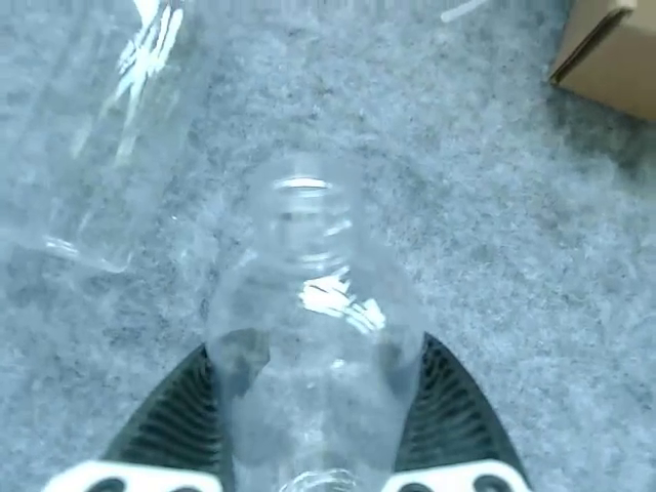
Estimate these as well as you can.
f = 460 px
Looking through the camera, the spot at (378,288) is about 143 mm away.
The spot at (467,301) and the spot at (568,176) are 60 mm apart.
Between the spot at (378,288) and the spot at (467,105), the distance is 80 mm.
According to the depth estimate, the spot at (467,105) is 172 mm from the camera.
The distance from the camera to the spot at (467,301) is 159 mm.
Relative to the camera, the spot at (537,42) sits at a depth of 178 mm.
